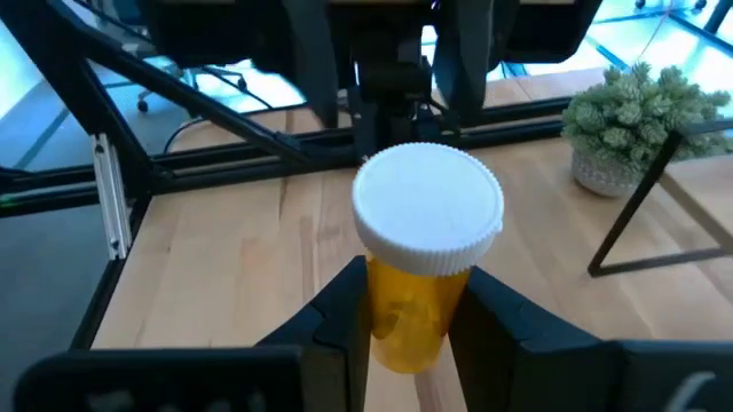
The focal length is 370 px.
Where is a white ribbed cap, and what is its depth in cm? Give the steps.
Pixel: (426, 193)
Endpoints: (354, 209), (503, 209)
Size in pixels = 503 - 354 = 149 px
Actual size ≈ 2.5 cm
Distance = focal length · actual size / size in pixels = 370 · 2.5 / 149 = 6.2 cm
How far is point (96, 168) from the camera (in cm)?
44.8
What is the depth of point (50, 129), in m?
2.275
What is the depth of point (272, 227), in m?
0.469
